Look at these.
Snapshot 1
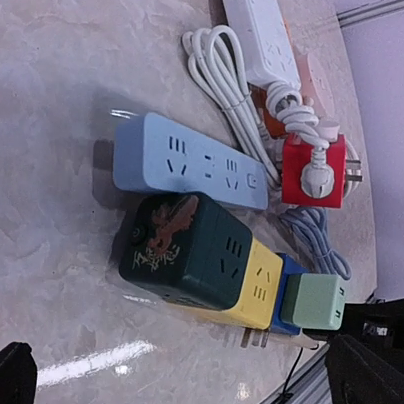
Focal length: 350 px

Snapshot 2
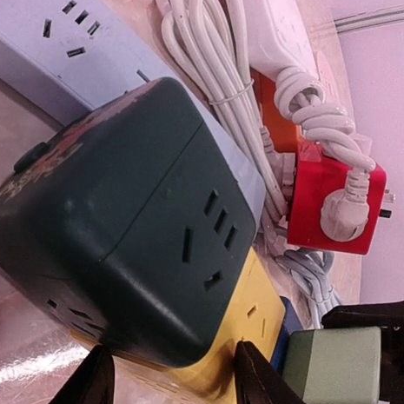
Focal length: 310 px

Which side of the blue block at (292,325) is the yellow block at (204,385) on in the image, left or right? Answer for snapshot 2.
left
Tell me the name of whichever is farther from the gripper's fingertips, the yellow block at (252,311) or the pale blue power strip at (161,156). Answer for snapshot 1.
yellow block
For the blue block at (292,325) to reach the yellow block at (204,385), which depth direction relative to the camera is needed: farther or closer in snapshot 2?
closer
